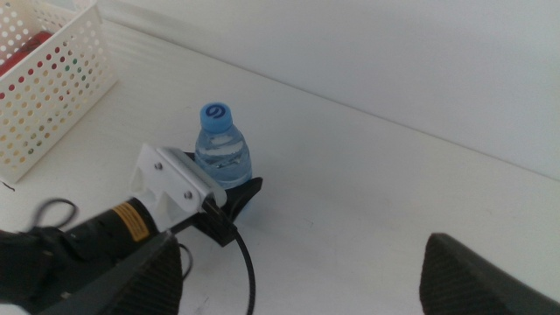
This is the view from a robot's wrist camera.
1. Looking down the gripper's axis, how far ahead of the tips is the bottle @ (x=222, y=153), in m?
approximately 0.30 metres
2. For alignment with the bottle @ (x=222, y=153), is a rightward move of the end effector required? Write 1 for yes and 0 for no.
0
